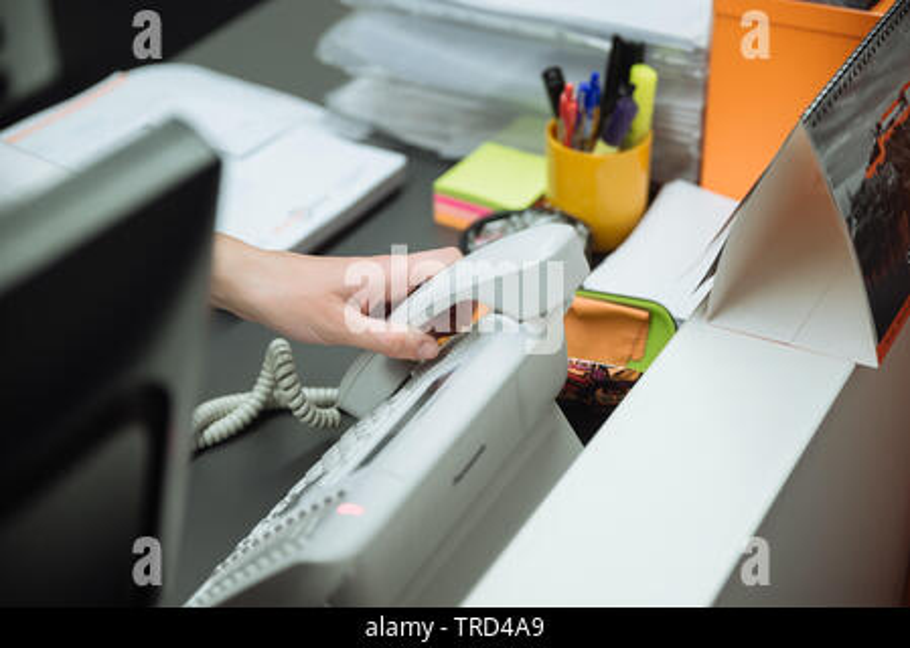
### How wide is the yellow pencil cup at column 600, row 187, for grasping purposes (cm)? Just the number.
8.1

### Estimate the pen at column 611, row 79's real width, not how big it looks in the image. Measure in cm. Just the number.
1.2

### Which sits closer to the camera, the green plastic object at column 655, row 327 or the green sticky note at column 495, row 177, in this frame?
green plastic object

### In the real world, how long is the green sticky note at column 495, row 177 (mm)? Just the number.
89

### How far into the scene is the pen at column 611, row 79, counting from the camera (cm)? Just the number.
110.7

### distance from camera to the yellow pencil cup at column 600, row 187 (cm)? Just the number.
112.7

